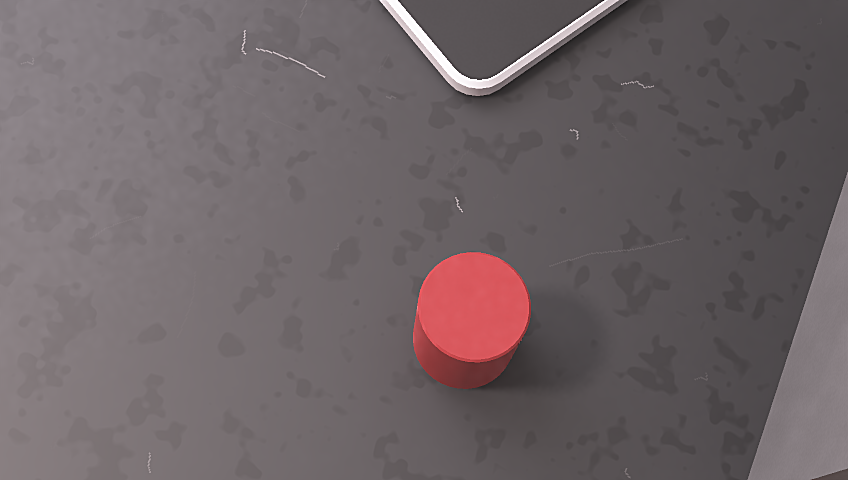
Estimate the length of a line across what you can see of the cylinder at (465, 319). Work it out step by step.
Physical size ≈ 2.7 cm
Edges: (416, 311), (525, 330)
Size in the image = √((525 − 416)² + (330 − 311)²) = 111 px
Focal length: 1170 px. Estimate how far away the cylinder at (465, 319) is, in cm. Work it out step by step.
Depth = focal length × physical size / size in the image = 1170 × 2.7 / 111 = 28.5 cm
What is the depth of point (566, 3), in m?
0.344
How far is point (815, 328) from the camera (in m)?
0.307
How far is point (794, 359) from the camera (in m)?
0.315
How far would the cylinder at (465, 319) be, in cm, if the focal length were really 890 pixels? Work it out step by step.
Depth = focal length × physical size / size in the image = 890 × 2.7 / 111 = 21.6 cm
